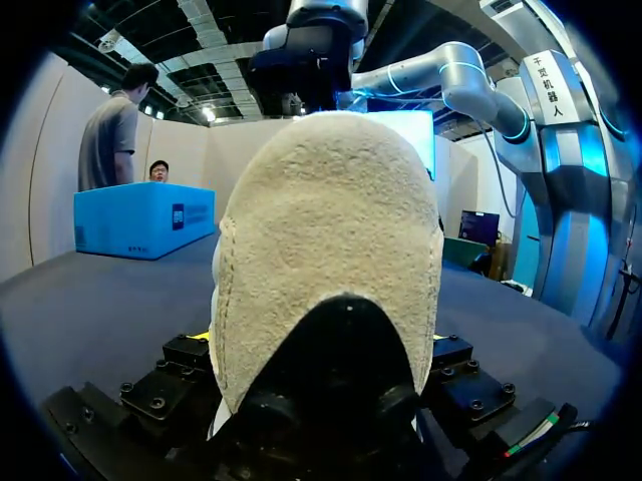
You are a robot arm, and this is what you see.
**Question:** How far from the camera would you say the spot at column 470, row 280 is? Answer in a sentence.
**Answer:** Along the camera's viewing axis, the spot at column 470, row 280 is 32 cm out.

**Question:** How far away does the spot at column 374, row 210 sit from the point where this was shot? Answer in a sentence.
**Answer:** Measured from the camera, the spot at column 374, row 210 is 6 cm away.

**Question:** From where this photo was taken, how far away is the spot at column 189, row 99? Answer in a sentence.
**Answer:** Seen from the camera, the spot at column 189, row 99 lies at a depth of 343 cm.

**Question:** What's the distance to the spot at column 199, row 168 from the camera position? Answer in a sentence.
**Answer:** The estimated depth of the spot at column 199, row 168 from the camera is 223 cm.

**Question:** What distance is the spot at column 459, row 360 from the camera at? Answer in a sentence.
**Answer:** From the lens, the spot at column 459, row 360 is about 7 cm away.

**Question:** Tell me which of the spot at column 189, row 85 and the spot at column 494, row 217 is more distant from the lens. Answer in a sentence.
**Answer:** Of the spot at column 189, row 85 and the spot at column 494, row 217, the one with the larger depth is the spot at column 189, row 85.

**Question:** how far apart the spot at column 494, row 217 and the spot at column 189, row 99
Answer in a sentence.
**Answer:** distance from the spot at column 494, row 217 to the spot at column 189, row 99 is roughly 614 cm

